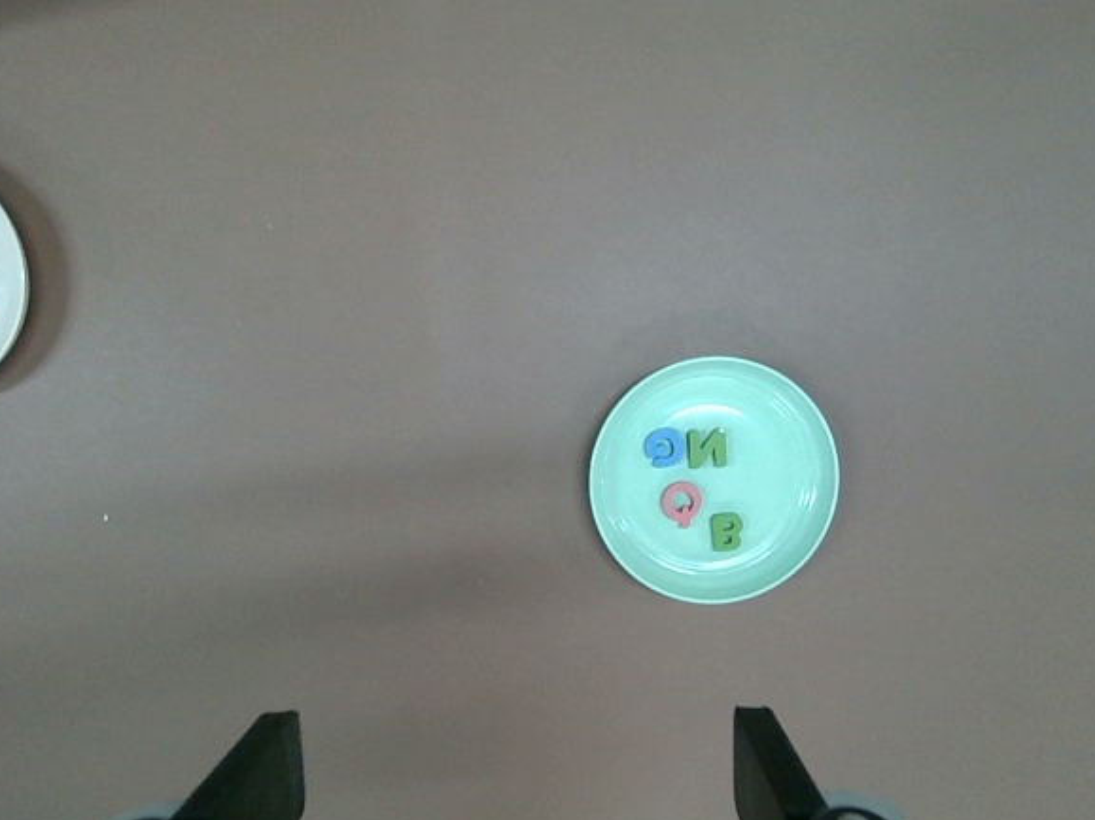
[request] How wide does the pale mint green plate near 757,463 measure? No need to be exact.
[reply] 196mm
